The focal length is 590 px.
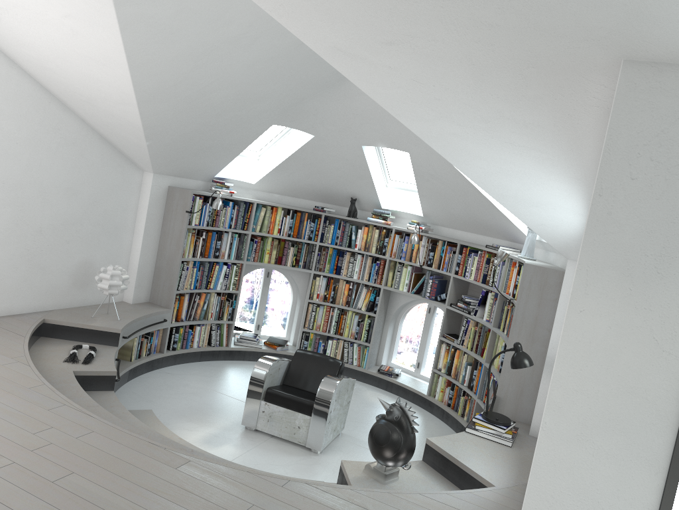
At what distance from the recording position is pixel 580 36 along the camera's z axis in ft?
8.23

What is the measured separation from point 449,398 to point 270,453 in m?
2.46

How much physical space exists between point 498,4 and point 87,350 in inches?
180

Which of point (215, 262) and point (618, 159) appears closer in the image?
point (618, 159)

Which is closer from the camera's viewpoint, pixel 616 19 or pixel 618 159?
pixel 616 19

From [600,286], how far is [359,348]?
5.30 metres

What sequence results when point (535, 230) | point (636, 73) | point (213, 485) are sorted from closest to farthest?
point (636, 73) → point (213, 485) → point (535, 230)

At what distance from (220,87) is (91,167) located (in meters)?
1.74

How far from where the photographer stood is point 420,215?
24.7 ft

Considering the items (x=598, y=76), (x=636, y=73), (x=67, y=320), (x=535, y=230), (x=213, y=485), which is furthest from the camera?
(x=67, y=320)

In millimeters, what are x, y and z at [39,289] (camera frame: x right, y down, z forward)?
(-2847, 498, 5577)

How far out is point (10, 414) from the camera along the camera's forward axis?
349 centimetres

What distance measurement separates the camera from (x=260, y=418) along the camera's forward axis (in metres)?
5.48

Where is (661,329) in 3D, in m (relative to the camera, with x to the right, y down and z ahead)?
(1.36, 0.39, 2.47)

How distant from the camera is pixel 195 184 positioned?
705cm

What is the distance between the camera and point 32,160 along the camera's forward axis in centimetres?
524

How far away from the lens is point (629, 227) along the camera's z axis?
2.52m

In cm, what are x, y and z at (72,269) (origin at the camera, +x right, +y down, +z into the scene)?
(-267, 32, 588)

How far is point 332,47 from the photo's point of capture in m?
3.19

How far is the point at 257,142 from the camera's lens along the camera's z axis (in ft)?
69.7

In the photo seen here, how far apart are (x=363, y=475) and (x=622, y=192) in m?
2.52

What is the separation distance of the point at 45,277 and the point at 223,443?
7.66 ft
